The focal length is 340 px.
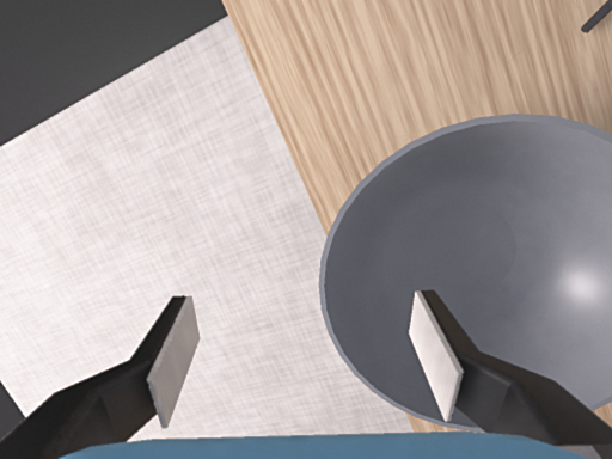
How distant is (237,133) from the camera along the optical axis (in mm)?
234

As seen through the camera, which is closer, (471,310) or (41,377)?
(471,310)

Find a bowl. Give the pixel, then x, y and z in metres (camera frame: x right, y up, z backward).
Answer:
(483, 251), at (0.115, -0.014, -0.224)

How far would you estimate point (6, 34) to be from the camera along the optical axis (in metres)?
1.09

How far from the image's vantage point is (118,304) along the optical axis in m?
0.29

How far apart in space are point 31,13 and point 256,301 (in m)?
1.34

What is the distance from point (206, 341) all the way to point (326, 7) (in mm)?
259

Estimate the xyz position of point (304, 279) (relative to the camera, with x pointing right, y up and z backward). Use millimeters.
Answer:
(-1, -37, -257)

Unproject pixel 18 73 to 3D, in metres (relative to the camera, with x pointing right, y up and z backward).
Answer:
(-0.940, 0.510, -1.125)

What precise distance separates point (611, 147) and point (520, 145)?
36 mm

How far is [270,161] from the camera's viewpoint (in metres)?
0.24

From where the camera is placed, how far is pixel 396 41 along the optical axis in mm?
202

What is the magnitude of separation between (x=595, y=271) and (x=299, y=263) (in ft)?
0.58

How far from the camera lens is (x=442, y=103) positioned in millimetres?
207

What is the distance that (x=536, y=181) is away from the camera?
194 millimetres

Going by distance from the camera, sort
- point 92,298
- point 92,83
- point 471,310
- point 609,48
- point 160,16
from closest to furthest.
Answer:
point 609,48 < point 471,310 < point 92,298 < point 160,16 < point 92,83

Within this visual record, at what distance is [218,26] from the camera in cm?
21.7

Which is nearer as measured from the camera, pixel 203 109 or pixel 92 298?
pixel 203 109
